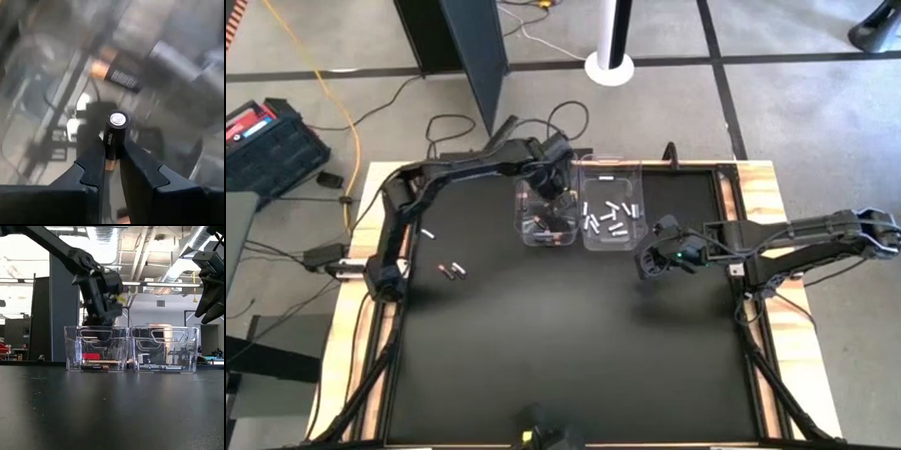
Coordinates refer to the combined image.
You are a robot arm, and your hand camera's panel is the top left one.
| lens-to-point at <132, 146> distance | 0.093m |
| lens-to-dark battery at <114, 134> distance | 0.088m |
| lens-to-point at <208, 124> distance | 0.178m |
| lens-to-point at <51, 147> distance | 0.169m |
